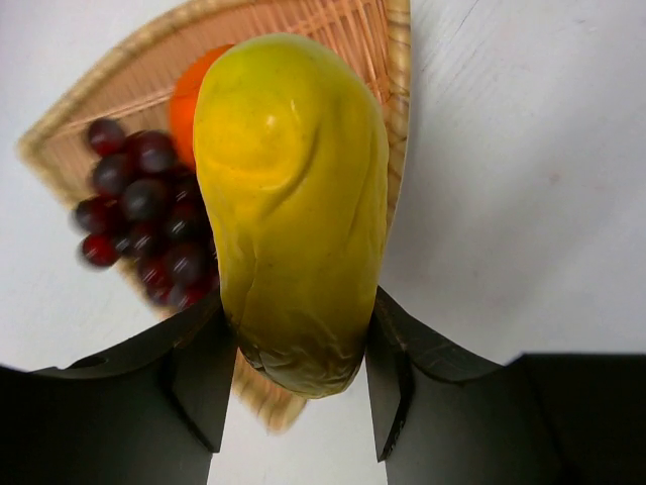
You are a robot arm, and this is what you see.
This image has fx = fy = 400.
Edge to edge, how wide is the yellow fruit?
I'd estimate 0.043 m.
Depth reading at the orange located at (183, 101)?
Its depth is about 0.174 m.
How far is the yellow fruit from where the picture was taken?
Close to 0.077 m.
